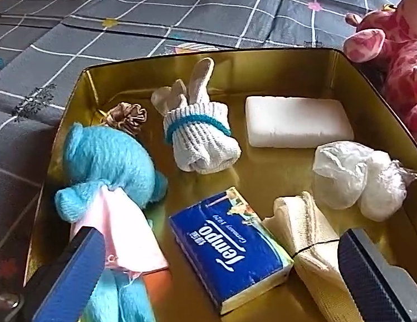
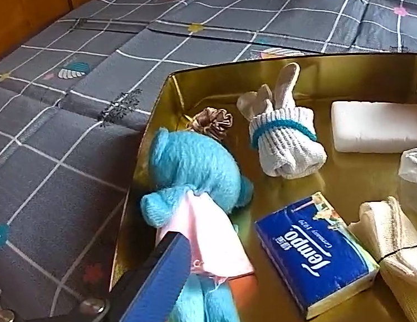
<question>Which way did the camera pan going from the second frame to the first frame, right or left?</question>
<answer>right</answer>
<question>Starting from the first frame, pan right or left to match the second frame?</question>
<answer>left</answer>
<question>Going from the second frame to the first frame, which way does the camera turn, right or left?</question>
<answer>right</answer>
